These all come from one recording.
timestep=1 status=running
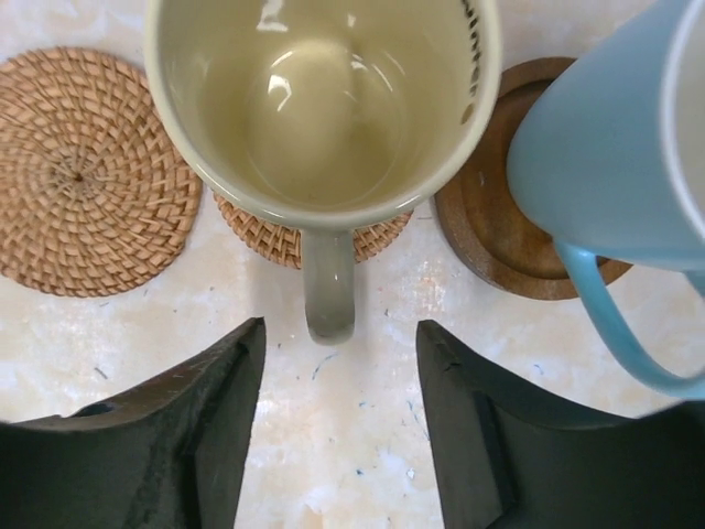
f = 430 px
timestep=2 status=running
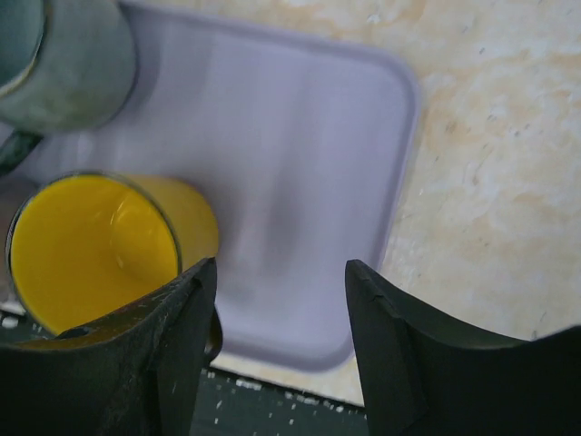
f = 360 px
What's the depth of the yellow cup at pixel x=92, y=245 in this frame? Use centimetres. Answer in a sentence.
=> Judging by eye, the yellow cup at pixel x=92, y=245 is 22.4cm from the camera.
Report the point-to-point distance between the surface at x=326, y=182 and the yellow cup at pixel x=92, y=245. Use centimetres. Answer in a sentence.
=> The direct distance between the surface at x=326, y=182 and the yellow cup at pixel x=92, y=245 works out to 15.7cm.
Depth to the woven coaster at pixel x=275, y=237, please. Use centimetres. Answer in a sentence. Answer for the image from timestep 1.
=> The distance from the camera to the woven coaster at pixel x=275, y=237 is 19.6cm.
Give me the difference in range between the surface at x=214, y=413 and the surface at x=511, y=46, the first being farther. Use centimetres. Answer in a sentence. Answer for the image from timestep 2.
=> The range offset of the surface at x=214, y=413 beyond the surface at x=511, y=46 is 3.9cm.
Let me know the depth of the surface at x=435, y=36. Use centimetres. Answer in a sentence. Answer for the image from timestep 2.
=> Looking through the camera, the surface at x=435, y=36 is about 23.0cm away.
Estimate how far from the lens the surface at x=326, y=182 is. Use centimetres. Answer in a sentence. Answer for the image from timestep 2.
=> The picture puts the surface at x=326, y=182 at a depth of 24.2cm.
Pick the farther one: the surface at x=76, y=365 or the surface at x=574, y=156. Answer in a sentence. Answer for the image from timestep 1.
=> Between the surface at x=76, y=365 and the surface at x=574, y=156, the object deeper in the scene is the surface at x=76, y=365.
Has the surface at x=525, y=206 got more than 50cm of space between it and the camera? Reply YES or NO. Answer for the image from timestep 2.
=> NO
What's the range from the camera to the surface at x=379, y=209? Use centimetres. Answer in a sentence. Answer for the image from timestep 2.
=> The surface at x=379, y=209 has a depth from the camera of 24.2cm.
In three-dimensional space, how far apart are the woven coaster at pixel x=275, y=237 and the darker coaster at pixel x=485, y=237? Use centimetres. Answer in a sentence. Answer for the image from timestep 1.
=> Measured in 3D, the distance from the woven coaster at pixel x=275, y=237 to the darker coaster at pixel x=485, y=237 is 9.5cm.
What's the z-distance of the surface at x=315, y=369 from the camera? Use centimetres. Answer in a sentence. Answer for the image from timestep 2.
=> Judging by eye, the surface at x=315, y=369 is 25.8cm from the camera.
